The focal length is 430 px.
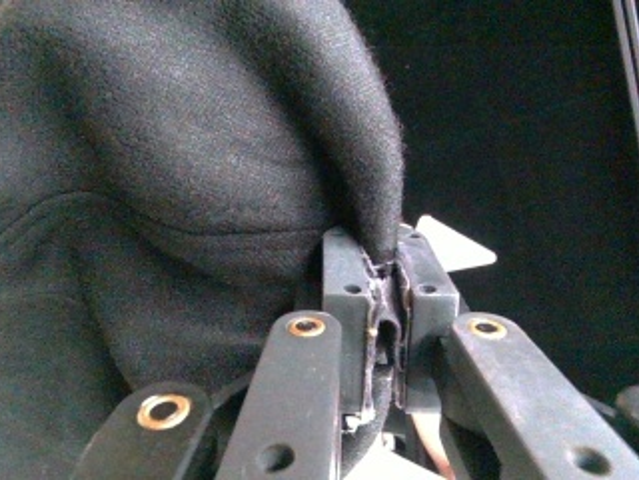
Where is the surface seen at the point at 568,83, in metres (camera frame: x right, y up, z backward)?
(0.628, 0.396, -1.063)

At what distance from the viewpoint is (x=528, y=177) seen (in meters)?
1.17

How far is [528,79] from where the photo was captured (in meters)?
1.11

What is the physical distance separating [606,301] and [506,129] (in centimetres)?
53.8

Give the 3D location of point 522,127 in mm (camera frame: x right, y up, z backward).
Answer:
(547, 305, -1145)

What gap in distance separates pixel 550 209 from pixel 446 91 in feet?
1.45

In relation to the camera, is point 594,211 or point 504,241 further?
point 504,241

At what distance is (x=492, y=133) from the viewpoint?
119.0 centimetres

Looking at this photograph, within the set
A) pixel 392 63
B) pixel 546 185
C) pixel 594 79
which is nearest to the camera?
pixel 594 79

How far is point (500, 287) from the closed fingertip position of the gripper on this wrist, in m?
1.29

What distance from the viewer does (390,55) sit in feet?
4.25

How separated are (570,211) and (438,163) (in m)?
0.39

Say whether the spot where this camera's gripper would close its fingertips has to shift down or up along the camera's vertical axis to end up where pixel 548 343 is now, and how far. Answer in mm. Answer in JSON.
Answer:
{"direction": "down", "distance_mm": 296}

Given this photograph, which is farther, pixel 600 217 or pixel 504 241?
pixel 504 241

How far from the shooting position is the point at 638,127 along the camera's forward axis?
3.261 ft

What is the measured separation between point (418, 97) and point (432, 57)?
0.12 metres

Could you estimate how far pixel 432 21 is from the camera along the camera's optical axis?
3.958ft

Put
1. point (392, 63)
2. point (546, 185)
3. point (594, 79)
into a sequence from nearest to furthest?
1. point (594, 79)
2. point (546, 185)
3. point (392, 63)

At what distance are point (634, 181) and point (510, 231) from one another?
0.32 metres

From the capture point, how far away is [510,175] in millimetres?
1190

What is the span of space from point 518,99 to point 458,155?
21.5 cm

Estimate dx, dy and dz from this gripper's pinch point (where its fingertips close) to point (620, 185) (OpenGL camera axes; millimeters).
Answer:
(740, 145, -941)

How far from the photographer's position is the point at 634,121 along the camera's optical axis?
39.55 inches

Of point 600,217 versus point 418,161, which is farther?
point 418,161

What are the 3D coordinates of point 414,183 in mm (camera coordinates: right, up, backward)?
(299, 180, -1353)

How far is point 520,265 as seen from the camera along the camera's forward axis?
123.6cm
